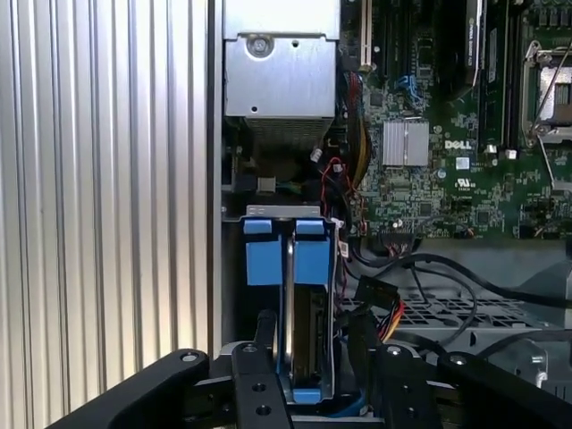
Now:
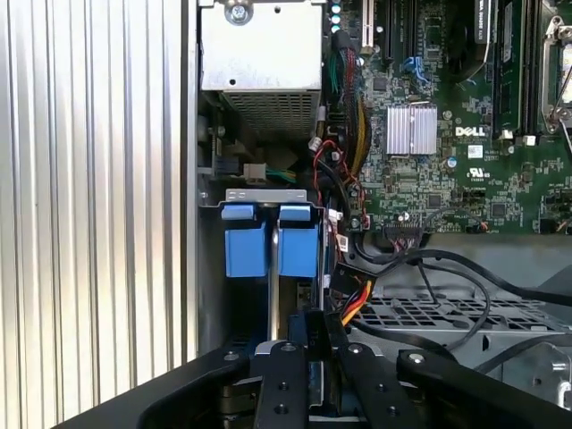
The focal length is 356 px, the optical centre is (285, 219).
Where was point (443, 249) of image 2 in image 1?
[433, 253]
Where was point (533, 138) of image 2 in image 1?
[514, 152]
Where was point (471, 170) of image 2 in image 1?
[459, 180]
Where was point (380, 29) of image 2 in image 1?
[377, 49]
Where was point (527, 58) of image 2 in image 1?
[509, 78]
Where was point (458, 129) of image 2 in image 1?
[447, 142]
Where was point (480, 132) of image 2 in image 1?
[467, 146]
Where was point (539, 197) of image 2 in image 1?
[518, 206]
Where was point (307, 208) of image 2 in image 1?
[321, 223]
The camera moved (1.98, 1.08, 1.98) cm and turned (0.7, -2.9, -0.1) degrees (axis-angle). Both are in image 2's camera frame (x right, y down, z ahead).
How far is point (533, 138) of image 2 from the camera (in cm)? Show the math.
Same point in image 1: (514, 152)
Lens distortion: small
Corrected for the turn = (514, 152) rotated by (-0.7, 2.9, 0.1) degrees = (540, 155)
Disparity in y = 155 - 138 = 17 px
Pixels from centre = 155 - 219 = -64 px
Depth = (focal length · move down - pixels from centre · move ahead) / disparity = (356 · 1.08 - (-64) · 1.98) / 17 = (384.48 - (-126.72)) / 17 = 511.2 / 17 = 30.1 cm
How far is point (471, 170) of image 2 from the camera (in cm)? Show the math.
Same point in image 1: (459, 180)
Lens distortion: small
Corrected for the turn = (459, 180) rotated by (-0.7, 2.9, 0.1) degrees = (482, 184)
Disparity in y = 184 - 170 = 14 px
Pixels from centre = 184 - 219 = -35 px
Depth = (focal length · move down - pixels from centre · move ahead) / disparity = (356 · 1.08 - (-35) · 1.98) / 14 = (384.48 - (-69.3)) / 14 = 453.78 / 14 = 32.4 cm
